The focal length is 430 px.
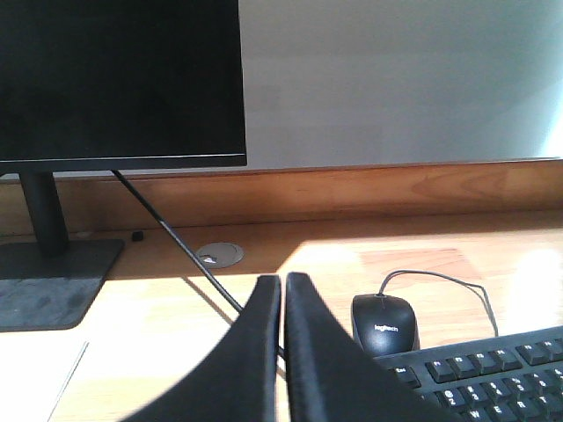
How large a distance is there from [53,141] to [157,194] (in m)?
0.226

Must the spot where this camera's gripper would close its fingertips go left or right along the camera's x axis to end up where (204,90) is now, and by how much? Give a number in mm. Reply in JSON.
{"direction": "left", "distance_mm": 77}

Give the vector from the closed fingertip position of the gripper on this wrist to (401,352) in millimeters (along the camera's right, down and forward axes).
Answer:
(107, 111, 276)

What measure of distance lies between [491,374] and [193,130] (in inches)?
13.28

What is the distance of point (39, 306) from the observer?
0.477m

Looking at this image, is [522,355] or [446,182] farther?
[446,182]

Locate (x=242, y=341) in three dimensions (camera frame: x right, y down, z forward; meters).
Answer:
(-0.008, 0.027, 0.082)

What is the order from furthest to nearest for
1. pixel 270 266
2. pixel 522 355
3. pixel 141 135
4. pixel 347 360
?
pixel 270 266 → pixel 141 135 → pixel 522 355 → pixel 347 360

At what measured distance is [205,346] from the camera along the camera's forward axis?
1.401 ft

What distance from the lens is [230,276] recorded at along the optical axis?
21.55 inches

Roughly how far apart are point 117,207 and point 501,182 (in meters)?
0.586

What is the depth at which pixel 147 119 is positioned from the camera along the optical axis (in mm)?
431

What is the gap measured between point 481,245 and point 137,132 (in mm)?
469

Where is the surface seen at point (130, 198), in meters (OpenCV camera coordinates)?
(-0.223, 0.003, 0.638)

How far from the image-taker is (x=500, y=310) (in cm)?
47.9

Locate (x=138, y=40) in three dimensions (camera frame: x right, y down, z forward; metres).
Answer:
(-0.134, -0.146, 0.407)

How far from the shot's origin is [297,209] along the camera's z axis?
0.676 meters

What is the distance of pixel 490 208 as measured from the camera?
0.700 meters

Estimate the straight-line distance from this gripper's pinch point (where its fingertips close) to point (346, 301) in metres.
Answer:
0.397

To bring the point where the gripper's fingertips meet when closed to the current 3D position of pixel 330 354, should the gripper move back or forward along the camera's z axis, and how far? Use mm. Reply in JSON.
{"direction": "back", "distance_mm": 43}

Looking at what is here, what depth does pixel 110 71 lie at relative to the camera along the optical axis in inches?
16.31

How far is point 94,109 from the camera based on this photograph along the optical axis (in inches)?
16.71

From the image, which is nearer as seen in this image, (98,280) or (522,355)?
(522,355)

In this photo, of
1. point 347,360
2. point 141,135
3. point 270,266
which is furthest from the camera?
point 270,266

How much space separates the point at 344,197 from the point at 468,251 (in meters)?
0.190

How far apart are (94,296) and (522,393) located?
428 mm

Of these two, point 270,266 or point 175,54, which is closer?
point 175,54
